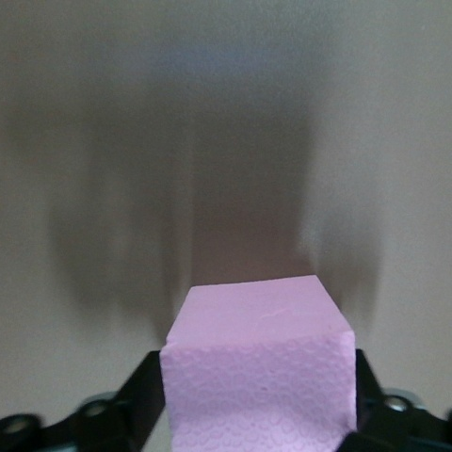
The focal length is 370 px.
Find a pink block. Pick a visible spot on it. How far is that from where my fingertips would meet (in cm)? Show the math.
Where the fingertips would meet: at (256, 360), depth ≈ 16.4 cm
Pink block: at (258, 355), depth ≈ 10.5 cm
Forward = object depth − fingertip depth = 10.5 − 16.4 = -5.9 cm
Right of the fingertips ≈ 0.4 cm
Down from the fingertips ≈ -2.3 cm
Straight-line distance = √(forward² + right² + down²) = √((-5.9)² + 0.4² + (-2.3)²) = 6.3 cm
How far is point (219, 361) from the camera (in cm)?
10.4
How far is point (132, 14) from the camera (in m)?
0.148
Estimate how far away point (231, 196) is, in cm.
16.2
